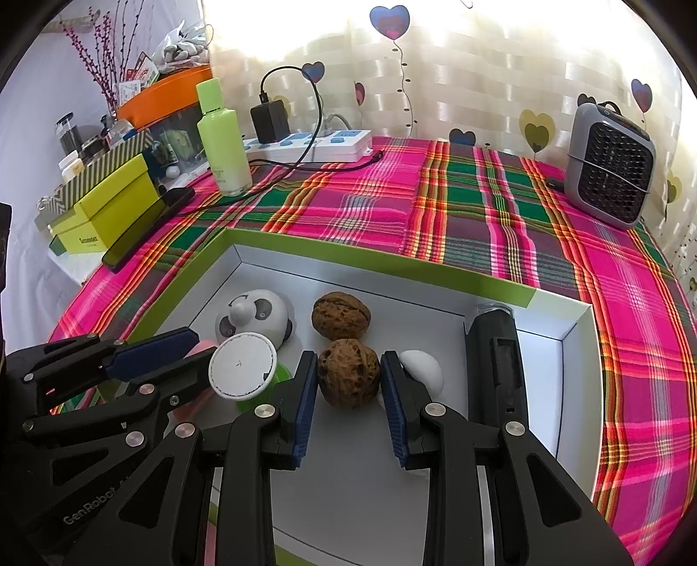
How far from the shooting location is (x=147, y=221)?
276 millimetres

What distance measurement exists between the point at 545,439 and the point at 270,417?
12.6 centimetres

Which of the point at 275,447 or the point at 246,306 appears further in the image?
the point at 246,306

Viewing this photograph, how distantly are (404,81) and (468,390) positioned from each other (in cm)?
43.4

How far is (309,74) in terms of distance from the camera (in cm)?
37.4

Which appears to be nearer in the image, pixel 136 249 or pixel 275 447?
pixel 275 447

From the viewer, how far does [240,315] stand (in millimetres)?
137

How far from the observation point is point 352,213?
22.8cm

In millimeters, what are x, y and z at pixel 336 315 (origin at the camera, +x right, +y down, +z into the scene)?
(-5, 11, 130)

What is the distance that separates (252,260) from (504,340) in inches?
6.80

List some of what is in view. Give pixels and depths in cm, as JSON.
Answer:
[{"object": "white dome", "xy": [425, 370], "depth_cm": 10.6}, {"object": "black cylinder", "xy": [497, 370], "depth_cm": 9.8}]

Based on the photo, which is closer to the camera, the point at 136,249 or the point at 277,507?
the point at 277,507

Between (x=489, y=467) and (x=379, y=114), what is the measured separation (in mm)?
475

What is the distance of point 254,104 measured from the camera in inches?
16.71

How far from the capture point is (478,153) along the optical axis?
317mm

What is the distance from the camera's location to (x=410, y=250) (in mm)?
189

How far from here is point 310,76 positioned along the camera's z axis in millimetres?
378

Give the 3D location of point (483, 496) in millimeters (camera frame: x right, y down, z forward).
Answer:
(61, 90, 81)
